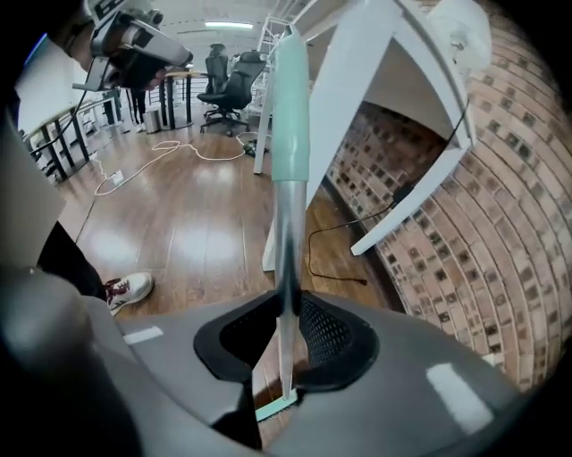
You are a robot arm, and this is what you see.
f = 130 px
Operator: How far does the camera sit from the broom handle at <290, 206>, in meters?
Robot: 0.083 m from the camera.
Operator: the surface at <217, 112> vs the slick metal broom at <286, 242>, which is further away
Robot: The more distant is the surface at <217, 112>.
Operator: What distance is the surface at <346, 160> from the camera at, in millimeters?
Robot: 839 mm.
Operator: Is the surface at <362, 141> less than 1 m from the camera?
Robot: Yes.
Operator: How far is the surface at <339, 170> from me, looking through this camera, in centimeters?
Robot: 91.8 cm.
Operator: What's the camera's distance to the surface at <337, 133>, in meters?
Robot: I'd say 0.156 m.
